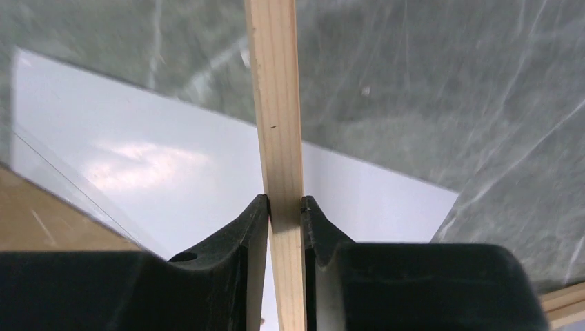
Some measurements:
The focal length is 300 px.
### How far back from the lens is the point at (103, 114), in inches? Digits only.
6.9

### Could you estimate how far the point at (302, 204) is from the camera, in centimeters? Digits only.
13.8

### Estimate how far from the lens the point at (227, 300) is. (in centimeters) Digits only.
6.8

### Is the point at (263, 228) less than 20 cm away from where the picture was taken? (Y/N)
Y

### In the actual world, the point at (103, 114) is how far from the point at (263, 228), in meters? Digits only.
0.124

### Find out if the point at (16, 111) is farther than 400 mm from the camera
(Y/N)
N

